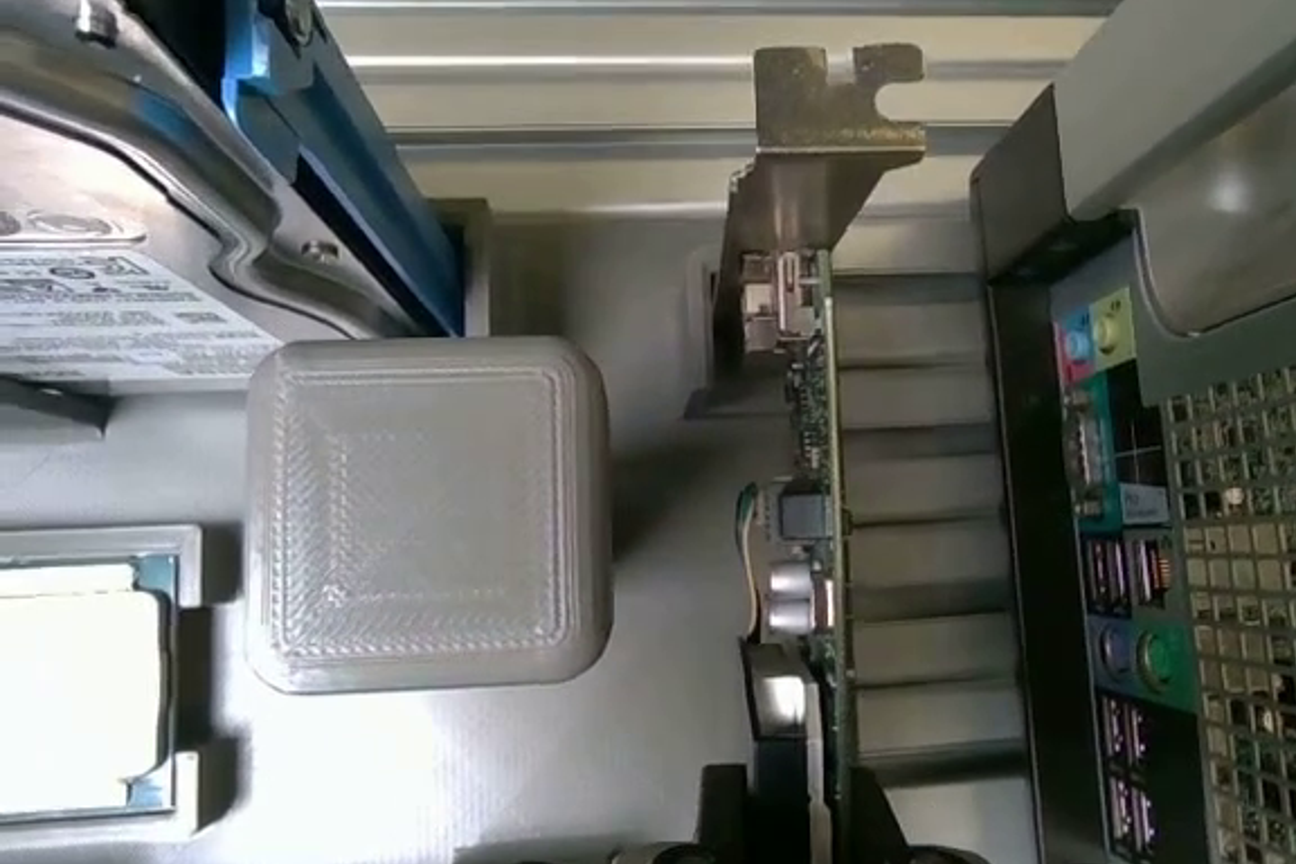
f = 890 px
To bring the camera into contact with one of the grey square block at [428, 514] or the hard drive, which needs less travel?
the grey square block
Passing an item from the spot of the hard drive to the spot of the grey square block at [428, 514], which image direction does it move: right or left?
right
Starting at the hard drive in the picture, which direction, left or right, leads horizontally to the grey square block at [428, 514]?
right
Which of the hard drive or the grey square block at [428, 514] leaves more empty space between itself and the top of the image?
the grey square block
